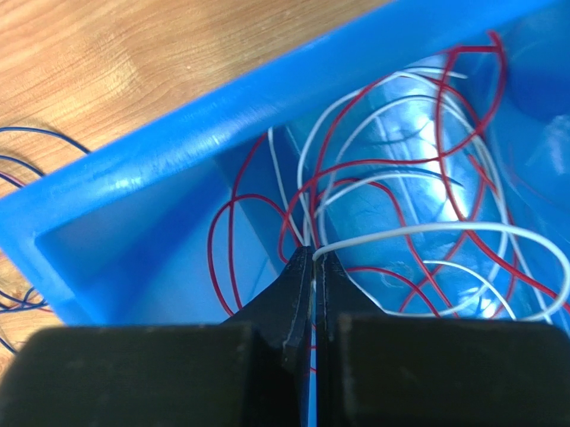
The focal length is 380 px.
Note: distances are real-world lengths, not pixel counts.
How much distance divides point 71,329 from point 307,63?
0.056 meters

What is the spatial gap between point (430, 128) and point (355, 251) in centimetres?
7.3

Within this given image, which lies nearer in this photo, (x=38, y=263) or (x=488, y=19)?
(x=488, y=19)

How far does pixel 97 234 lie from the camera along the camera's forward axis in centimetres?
11.3

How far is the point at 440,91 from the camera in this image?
163 mm

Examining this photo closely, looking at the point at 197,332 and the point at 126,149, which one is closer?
the point at 197,332

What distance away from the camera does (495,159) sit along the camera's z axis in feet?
0.550

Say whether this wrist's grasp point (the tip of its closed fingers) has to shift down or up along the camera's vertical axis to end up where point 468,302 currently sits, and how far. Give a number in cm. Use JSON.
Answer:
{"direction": "down", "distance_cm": 3.1}

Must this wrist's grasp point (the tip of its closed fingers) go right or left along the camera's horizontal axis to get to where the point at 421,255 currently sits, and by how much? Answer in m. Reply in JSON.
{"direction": "right", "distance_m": 0.061}

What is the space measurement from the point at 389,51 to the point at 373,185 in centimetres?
12.3

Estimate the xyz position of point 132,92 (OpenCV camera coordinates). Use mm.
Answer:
(-75, -60, 195)

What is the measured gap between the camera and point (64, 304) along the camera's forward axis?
0.106 metres

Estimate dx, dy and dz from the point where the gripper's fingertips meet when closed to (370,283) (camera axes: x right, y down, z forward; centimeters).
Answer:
(3.7, 2.2, 5.9)

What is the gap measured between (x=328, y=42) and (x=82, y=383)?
2.45 inches

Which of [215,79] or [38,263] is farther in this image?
[215,79]

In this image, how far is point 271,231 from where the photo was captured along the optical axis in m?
0.201

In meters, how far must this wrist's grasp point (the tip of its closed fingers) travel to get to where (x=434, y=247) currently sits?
0.079

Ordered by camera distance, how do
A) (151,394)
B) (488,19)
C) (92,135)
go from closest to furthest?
(151,394)
(488,19)
(92,135)

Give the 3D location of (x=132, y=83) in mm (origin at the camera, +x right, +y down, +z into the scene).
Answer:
(-75, -64, 193)

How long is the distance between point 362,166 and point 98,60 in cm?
13.8

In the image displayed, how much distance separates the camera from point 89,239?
11.0cm

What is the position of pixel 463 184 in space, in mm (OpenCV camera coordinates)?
(86, -14, 178)

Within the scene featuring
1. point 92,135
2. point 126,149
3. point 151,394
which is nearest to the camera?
point 151,394

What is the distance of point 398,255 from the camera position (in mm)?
198

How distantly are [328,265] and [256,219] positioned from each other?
0.272ft

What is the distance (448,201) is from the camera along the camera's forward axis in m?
0.183

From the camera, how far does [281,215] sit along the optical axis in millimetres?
197
